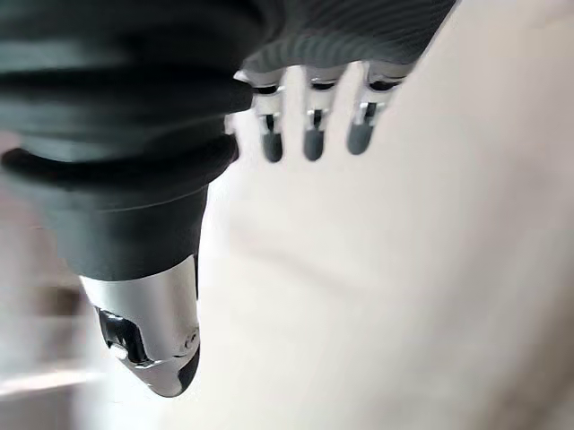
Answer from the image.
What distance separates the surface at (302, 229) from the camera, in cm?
42.2 cm
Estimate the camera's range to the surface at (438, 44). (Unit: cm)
29.4 cm
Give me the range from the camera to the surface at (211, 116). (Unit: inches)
2.4 in
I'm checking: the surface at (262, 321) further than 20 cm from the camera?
yes
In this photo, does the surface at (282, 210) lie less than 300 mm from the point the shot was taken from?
no
